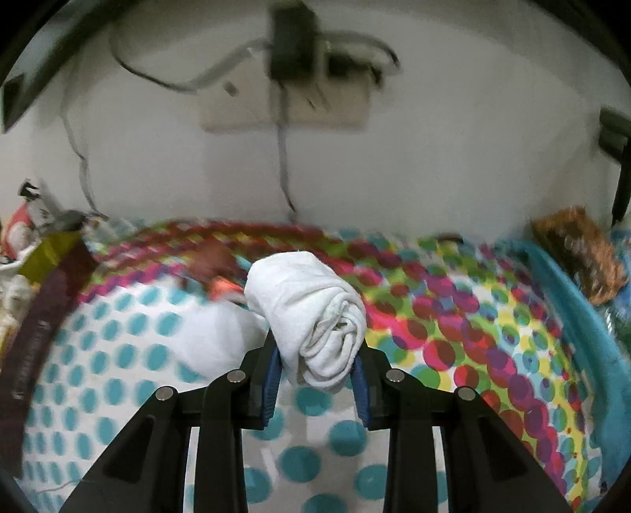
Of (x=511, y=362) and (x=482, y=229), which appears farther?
(x=482, y=229)

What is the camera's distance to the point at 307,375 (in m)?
0.099

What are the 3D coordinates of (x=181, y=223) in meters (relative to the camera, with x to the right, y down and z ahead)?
(-0.178, -0.059, 0.286)

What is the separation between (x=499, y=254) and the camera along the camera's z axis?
24.2 cm

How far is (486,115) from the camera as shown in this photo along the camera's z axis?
0.158 metres

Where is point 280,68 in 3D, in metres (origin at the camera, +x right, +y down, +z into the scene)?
(-0.025, -0.144, 0.130)

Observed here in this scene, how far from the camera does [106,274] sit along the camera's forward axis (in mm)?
216

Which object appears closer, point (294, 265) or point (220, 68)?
point (294, 265)

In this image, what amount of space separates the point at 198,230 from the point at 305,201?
136 millimetres

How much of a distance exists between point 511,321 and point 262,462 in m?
0.236

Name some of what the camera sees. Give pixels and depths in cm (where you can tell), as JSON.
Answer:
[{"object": "blue basket", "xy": [588, 328]}, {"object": "rolled white cloth", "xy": [312, 316], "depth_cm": 9.2}]

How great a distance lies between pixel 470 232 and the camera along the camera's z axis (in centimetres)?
25.0

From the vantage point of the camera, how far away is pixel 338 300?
0.097 meters

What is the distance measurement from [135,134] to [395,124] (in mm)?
311

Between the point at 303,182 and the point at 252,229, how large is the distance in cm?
7.9

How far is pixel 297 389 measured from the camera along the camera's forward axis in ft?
0.468

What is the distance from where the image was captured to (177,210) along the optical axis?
290mm

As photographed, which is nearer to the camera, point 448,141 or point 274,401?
point 274,401
